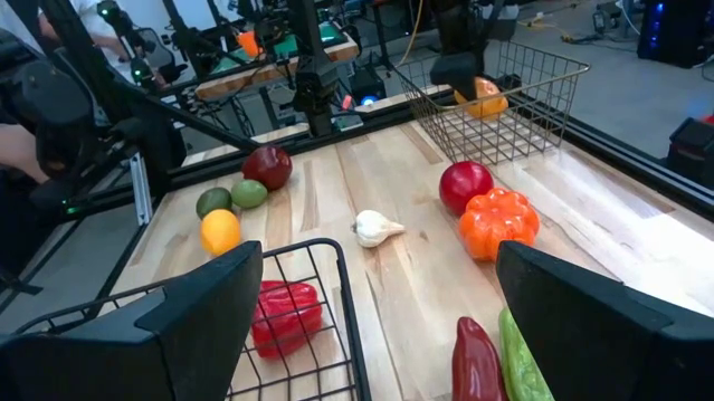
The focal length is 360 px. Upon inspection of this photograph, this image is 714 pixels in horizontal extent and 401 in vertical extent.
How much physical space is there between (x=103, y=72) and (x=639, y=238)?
818mm

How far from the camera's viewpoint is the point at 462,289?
37.7 cm

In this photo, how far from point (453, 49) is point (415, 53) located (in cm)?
358.9

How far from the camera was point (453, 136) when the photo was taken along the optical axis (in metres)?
0.670

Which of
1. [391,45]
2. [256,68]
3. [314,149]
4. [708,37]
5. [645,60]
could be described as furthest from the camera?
[391,45]

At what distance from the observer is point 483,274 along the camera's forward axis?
0.387 metres

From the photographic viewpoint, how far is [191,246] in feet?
1.856

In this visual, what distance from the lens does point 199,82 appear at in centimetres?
168.1

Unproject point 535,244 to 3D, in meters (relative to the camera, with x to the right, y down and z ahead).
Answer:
(0.200, 0.048, 0.405)

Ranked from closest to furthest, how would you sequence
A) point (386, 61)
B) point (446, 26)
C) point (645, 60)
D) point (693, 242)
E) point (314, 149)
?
point (693, 242) < point (446, 26) < point (314, 149) < point (645, 60) < point (386, 61)

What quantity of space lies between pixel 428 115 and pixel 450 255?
378mm

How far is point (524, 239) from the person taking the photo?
1.178 ft

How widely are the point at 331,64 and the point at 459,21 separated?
27.5 centimetres

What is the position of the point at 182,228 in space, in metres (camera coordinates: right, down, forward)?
(-0.298, 0.048, 0.616)

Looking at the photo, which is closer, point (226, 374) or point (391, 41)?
point (226, 374)

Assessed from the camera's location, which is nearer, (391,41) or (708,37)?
(708,37)

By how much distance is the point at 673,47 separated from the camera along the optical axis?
8.241ft

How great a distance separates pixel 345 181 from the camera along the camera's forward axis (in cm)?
62.2

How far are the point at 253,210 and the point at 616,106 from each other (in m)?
2.547

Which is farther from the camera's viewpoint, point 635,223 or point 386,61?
point 386,61

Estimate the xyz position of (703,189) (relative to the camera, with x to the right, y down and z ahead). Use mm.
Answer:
(379, -12, 396)

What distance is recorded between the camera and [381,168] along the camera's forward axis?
63.0 cm

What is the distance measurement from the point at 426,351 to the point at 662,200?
32.9cm
